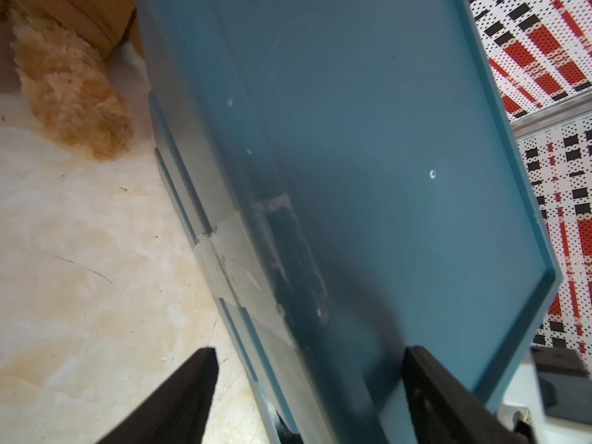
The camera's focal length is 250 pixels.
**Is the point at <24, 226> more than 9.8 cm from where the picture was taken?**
yep

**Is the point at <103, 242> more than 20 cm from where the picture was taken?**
yep

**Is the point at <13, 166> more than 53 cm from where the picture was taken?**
nope

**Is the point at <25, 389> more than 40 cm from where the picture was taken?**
nope

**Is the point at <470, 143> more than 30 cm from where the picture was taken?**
nope

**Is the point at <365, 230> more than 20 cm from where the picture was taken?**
nope

